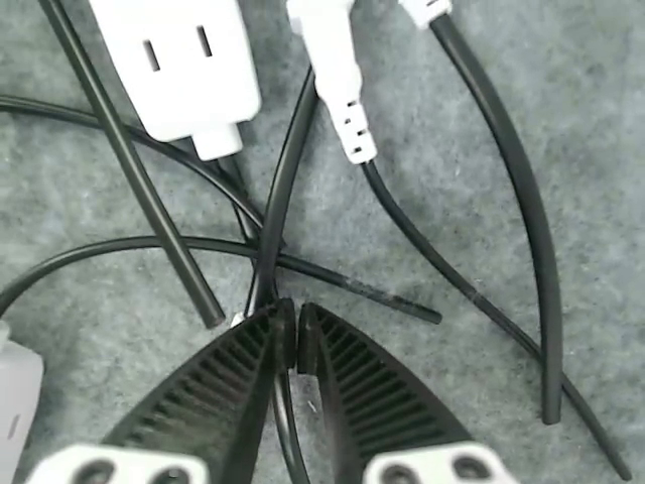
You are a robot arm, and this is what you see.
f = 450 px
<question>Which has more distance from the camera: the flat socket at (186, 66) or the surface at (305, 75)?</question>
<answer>The surface at (305, 75).</answer>
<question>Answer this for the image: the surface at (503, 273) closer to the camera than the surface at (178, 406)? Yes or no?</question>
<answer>No.</answer>
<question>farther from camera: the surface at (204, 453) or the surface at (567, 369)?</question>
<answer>The surface at (567, 369).</answer>
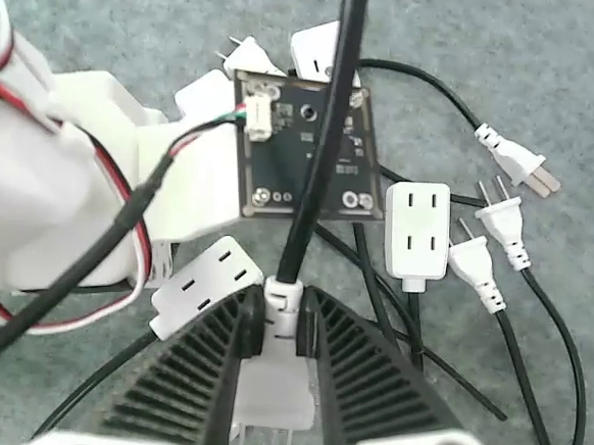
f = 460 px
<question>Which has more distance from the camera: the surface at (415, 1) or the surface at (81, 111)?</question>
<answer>The surface at (415, 1).</answer>
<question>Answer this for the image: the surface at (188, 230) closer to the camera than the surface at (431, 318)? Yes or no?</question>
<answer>Yes.</answer>
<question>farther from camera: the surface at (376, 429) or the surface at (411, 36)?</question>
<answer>The surface at (411, 36).</answer>
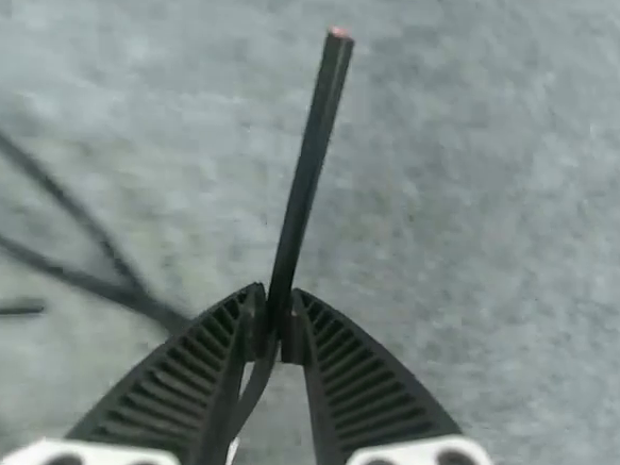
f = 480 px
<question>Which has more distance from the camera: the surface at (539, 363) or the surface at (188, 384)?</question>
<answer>The surface at (539, 363).</answer>
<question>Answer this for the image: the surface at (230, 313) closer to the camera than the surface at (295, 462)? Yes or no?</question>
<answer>Yes.</answer>
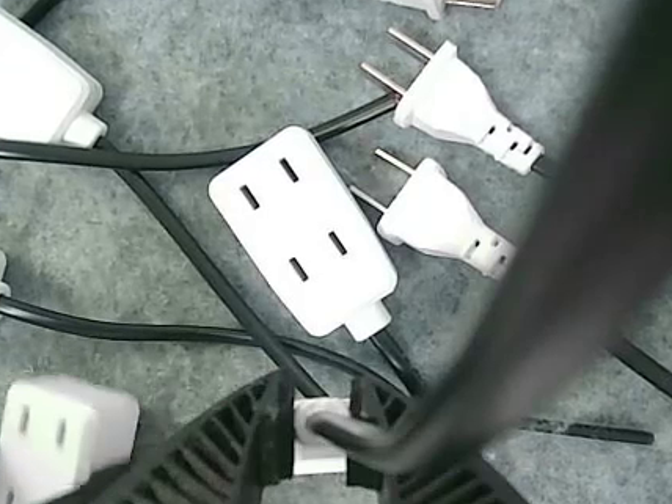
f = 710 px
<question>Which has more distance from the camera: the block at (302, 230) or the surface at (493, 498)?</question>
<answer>The block at (302, 230).</answer>
